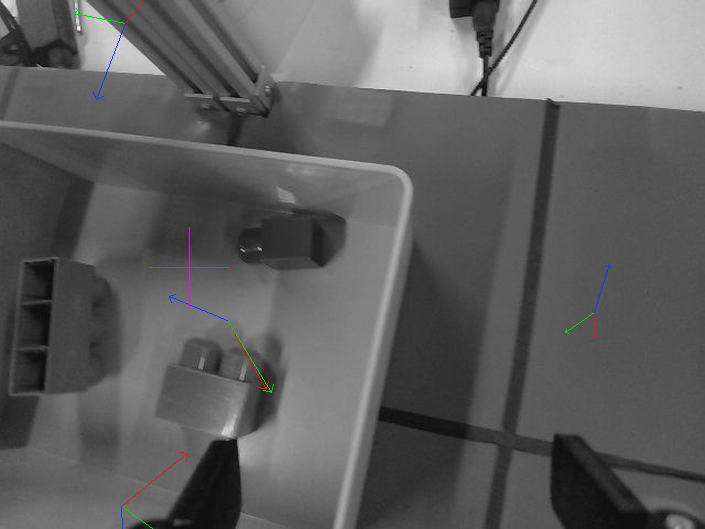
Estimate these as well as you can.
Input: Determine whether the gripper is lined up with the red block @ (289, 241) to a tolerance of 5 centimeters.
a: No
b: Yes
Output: a
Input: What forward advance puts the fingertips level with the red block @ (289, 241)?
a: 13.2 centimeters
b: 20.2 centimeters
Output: b
